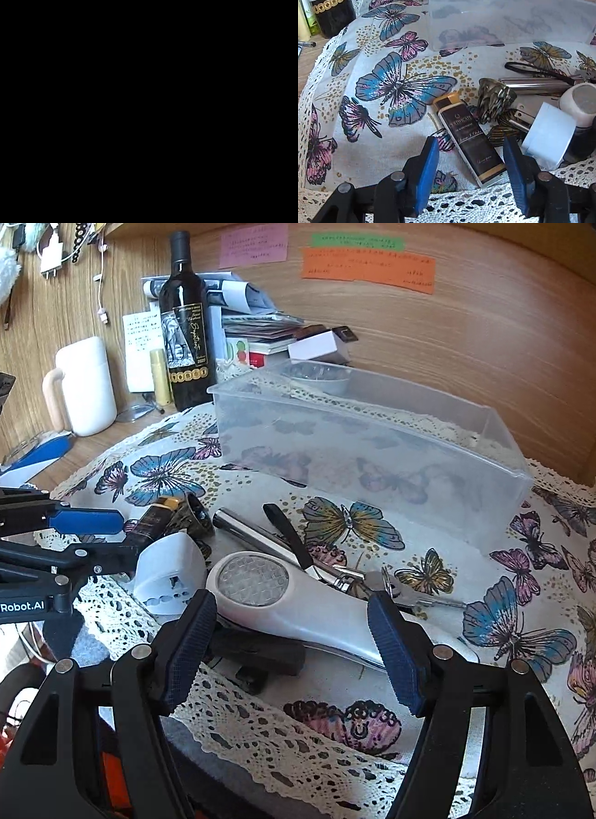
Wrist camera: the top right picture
How wide is the brown-and-gold lighter at (468, 138) from the gripper's point of view?
A) 43 mm
B) 6 mm
C) 22 mm
D) 11 mm

C) 22 mm

Quick check: how far is the brown-and-gold lighter at (468, 138) from the white plug adapter at (550, 138)?
A) 56 mm
B) 270 mm
C) 123 mm
D) 25 mm

A) 56 mm

